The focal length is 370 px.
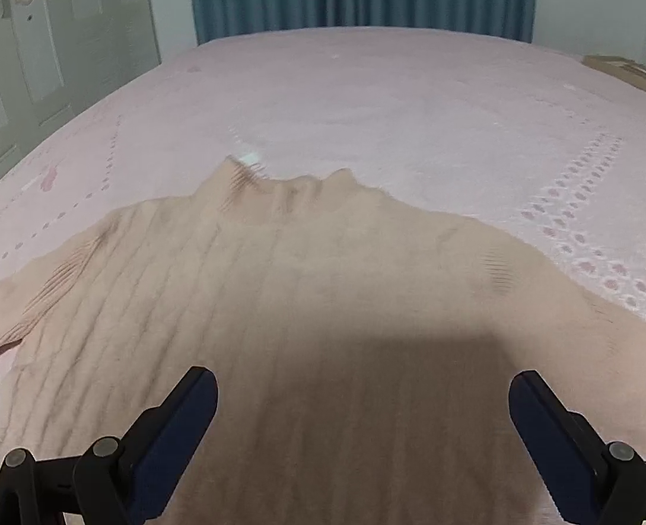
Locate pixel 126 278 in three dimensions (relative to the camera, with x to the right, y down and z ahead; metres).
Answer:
(-0.158, 0.012, 0.262)

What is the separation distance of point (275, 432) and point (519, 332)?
0.509 ft

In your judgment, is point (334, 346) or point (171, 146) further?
point (171, 146)

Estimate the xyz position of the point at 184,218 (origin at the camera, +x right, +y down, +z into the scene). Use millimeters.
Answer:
(-124, -40, 309)

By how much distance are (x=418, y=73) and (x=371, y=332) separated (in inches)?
24.03

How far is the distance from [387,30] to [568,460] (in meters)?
1.365

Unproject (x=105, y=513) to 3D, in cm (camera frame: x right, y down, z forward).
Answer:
(-4.2, 4.5, 4.6)

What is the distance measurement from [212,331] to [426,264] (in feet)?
0.489

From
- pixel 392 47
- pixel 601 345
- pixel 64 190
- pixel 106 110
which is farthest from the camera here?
pixel 392 47

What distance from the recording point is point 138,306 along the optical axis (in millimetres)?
240

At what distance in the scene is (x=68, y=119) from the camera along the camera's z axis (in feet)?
4.564

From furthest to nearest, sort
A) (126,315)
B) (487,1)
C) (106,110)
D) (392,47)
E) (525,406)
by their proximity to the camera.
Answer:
(487,1) → (392,47) → (106,110) → (126,315) → (525,406)

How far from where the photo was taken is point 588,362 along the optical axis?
0.597 ft

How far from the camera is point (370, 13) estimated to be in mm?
1561

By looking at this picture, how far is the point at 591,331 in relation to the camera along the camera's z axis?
7.79 inches

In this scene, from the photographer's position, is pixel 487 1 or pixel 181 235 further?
pixel 487 1

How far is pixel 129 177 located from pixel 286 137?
0.212m

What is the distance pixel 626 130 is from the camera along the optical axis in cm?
45.5

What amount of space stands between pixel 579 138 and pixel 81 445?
2.135 feet

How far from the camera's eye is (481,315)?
21.0 centimetres

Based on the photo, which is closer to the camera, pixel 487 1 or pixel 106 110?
pixel 106 110

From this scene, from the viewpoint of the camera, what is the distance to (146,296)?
24.6 cm

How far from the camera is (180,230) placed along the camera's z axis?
297mm
